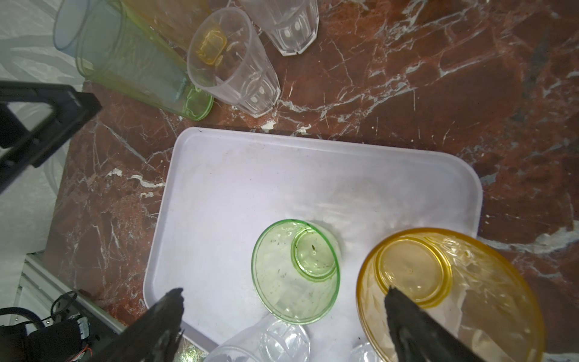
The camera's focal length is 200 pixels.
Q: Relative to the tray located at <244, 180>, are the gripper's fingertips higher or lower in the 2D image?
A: Lower
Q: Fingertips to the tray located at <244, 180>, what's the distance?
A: Roughly 201 mm
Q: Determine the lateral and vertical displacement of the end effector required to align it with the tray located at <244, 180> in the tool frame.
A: Left by 55 mm, then down by 35 mm
